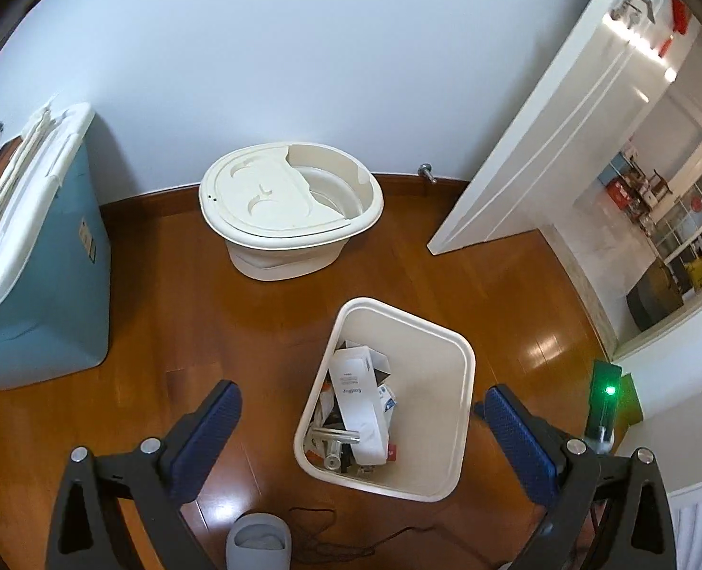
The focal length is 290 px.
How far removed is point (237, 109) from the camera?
0.516m

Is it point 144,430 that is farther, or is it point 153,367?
point 153,367

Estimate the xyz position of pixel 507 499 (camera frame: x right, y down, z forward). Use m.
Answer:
(0.389, 0.530, 0.505)

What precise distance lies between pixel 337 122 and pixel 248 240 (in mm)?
401

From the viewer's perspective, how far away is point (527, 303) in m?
0.881

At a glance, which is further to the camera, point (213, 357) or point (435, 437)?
point (213, 357)

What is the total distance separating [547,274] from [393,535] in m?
1.093

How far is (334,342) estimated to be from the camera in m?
0.345

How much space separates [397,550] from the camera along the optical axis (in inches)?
15.78

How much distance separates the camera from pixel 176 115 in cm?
45.6

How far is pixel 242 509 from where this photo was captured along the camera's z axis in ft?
1.266

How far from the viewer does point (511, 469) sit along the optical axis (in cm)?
55.1

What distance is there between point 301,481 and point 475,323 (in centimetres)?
59.8

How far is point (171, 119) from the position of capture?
0.458 meters

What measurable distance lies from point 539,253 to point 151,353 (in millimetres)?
1388

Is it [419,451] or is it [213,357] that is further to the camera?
[213,357]

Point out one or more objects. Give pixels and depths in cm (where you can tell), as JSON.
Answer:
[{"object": "cream rectangular waste bin", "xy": [458, 359], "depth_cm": 39.7}, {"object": "half lid", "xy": [284, 207], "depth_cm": 52.5}, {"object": "open white door", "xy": [550, 135], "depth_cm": 52.5}, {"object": "black cord", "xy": [370, 551]}, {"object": "long white carton", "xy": [358, 401], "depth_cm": 40.3}, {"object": "grey slipper", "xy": [258, 549]}]

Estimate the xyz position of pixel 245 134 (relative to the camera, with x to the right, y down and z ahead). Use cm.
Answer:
(-24.5, -34.9, 58.4)
